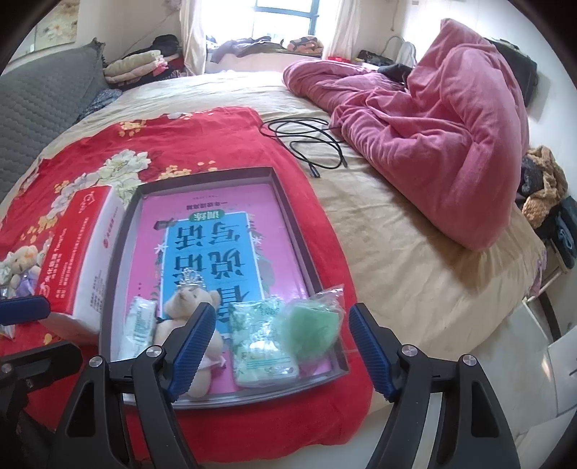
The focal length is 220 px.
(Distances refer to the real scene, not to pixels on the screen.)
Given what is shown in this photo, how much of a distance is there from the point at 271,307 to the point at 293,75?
0.98 meters

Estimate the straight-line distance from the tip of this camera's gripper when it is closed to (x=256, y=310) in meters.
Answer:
0.07

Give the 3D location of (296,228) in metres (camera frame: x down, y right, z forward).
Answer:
(-0.022, 0.015, 0.264)

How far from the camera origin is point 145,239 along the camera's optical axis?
0.26 meters

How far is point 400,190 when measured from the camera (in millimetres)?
378

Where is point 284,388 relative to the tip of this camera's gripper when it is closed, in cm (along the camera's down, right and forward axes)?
(8.2, -0.1, 3.1)

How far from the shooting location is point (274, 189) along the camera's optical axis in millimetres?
341

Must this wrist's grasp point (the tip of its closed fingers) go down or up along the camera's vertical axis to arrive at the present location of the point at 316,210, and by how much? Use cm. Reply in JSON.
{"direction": "up", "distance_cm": 8.8}

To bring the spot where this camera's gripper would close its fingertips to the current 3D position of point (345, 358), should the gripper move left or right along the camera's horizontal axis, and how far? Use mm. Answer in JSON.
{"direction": "right", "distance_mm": 52}

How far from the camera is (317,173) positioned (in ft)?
1.34

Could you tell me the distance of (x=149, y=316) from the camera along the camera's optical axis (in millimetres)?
156

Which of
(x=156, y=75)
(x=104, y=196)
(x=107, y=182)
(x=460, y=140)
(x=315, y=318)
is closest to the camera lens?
(x=315, y=318)

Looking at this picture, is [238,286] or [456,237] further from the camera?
[456,237]

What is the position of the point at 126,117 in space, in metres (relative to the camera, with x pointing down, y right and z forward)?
(-0.527, -0.642, 0.620)

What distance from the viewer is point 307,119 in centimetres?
57.4

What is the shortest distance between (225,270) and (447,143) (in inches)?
15.09

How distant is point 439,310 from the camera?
24.2 centimetres

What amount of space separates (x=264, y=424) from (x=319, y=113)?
827 millimetres

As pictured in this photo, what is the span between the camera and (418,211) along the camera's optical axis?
0.37m

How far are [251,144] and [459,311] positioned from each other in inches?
20.04

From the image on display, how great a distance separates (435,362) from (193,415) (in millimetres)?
196

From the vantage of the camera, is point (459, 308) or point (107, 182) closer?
point (459, 308)

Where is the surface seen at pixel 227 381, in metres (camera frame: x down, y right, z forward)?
(0.121, -0.051, 0.171)

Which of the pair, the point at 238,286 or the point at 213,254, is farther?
the point at 213,254

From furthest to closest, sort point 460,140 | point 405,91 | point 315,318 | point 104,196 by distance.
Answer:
point 405,91 → point 460,140 → point 104,196 → point 315,318

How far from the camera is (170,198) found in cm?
31.1

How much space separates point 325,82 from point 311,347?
88.2 cm
